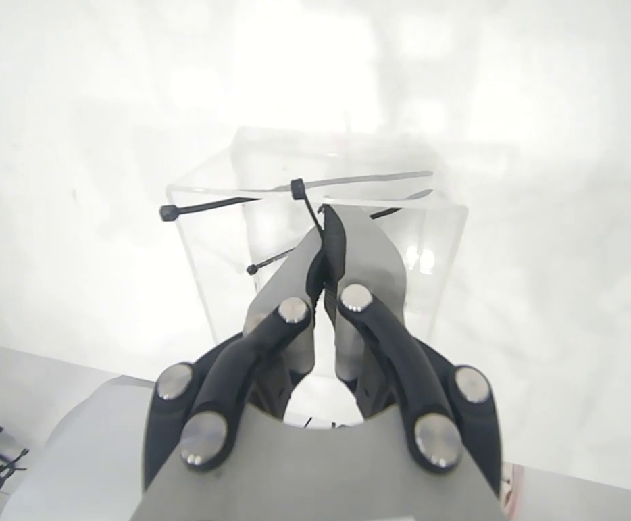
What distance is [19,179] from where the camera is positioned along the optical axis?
163 millimetres

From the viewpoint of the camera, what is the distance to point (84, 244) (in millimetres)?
185

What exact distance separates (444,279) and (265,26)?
130 mm

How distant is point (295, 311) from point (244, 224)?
84mm

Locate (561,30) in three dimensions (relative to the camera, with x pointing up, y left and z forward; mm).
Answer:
(69, -74, 80)

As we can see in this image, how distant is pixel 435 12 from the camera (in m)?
0.084

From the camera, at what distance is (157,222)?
16.2cm

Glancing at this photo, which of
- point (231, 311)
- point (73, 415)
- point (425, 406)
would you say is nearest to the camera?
point (425, 406)

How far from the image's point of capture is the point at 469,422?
0.064 metres

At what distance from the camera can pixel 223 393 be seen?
0.068 metres

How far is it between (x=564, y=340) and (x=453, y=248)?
83 millimetres

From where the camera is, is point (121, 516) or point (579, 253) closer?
point (579, 253)

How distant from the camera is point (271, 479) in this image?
0.067 m

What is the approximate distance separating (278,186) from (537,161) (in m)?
0.102

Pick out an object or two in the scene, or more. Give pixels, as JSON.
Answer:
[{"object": "clear box", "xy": [427, 286]}]

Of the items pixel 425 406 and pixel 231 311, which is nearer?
pixel 425 406

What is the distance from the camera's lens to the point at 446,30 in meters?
0.086

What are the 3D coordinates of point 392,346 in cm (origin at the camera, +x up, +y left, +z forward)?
(-1.9, -1.8, 7.0)
